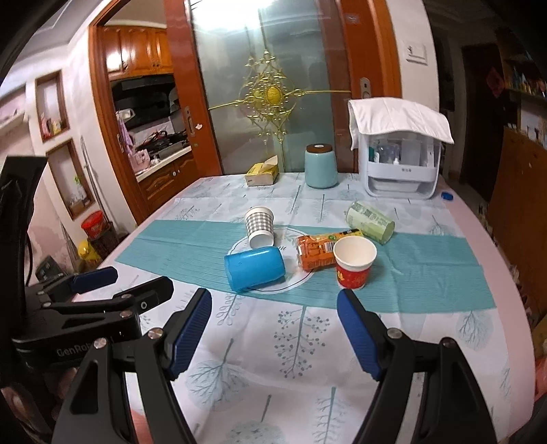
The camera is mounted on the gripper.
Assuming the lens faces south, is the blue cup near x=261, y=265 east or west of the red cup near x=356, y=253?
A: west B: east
B
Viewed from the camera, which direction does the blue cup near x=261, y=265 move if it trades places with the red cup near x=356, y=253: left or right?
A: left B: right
B
